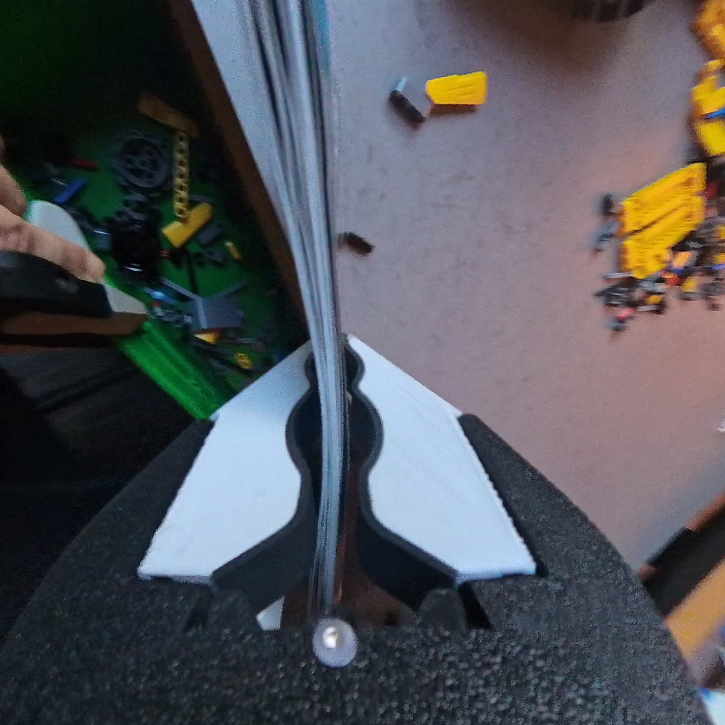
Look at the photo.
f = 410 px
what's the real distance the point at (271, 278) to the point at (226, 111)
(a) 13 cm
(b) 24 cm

a

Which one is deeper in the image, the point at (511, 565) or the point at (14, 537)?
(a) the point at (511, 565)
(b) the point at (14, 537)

b

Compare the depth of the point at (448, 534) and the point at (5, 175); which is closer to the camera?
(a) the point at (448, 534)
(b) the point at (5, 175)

a

